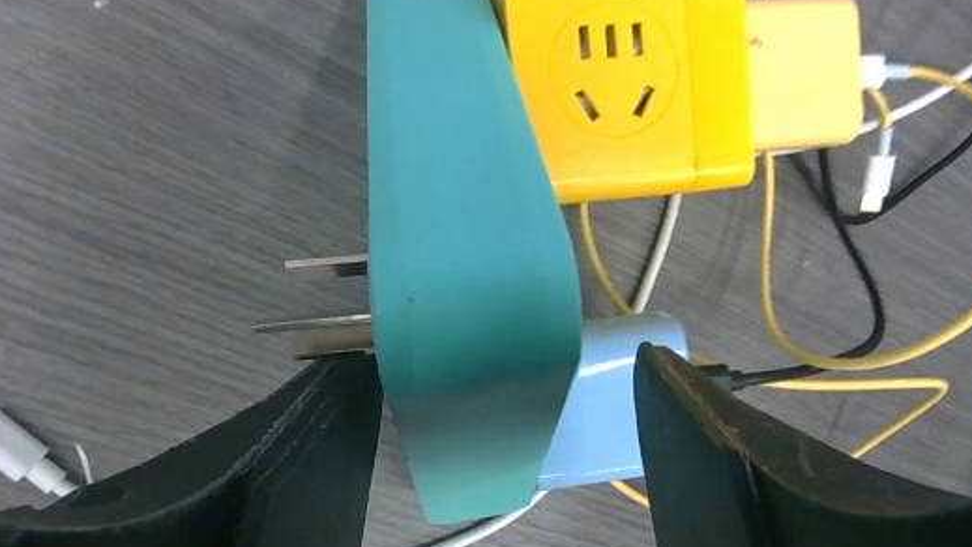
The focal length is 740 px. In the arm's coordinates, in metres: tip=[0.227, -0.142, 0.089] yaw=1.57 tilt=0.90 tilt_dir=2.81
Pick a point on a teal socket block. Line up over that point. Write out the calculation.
Teal socket block: at (476, 306)
Where the gripper would land: (410, 327)
Gap right in the picture ≈ -0.019 m (measured in the arm's xy plane; from this camera angle, the point appears right of the landing spot)
Gap up in the picture ≈ 0.016 m
Picture right, in the arm's axes = (cos(yaw), sin(yaw)) = (cos(1.57), sin(1.57)) = (0.001, 1.000)
Picture up, in the arm's axes = (-sin(yaw), cos(yaw)) = (-1.000, 0.001)
Move = gap right · picture right + gap up · picture up = -0.019 · (0.001, 1.000) + 0.016 · (-1.000, 0.001) = (-0.016, -0.019) m
Target = tip + move = (0.227, -0.142) + (-0.016, -0.019) = (0.211, -0.161) m
Length of the move = √((-0.016)² + (-0.019)²) = 0.025 m
Already lined up (within 0.02 m)? 0.025 ≥ 0.02, so no
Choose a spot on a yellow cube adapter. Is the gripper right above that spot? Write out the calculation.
Yellow cube adapter: at (626, 34)
Where the gripper would land: (410, 327)
Gap right in the picture ≈ 0.033 m
Gap up in the picture ≈ 0.073 m
Picture right, in the arm's axes = (cos(yaw), sin(yaw)) = (cos(1.57), sin(1.57)) = (0.001, 1.000)
Picture up, in the arm's axes = (-sin(yaw), cos(yaw)) = (-1.000, 0.001)
Move = gap right · picture right + gap up · picture up = 0.033 · (0.001, 1.000) + 0.073 · (-1.000, 0.001) = (-0.073, 0.033) m
Target = tip + move = (0.227, -0.142) + (-0.073, 0.033) = (0.154, -0.109) m
Length of the move = √((-0.073)² + 0.033²) = 0.080 m
Lined up (within 0.02 m)? 0.080 ≥ 0.02, so no
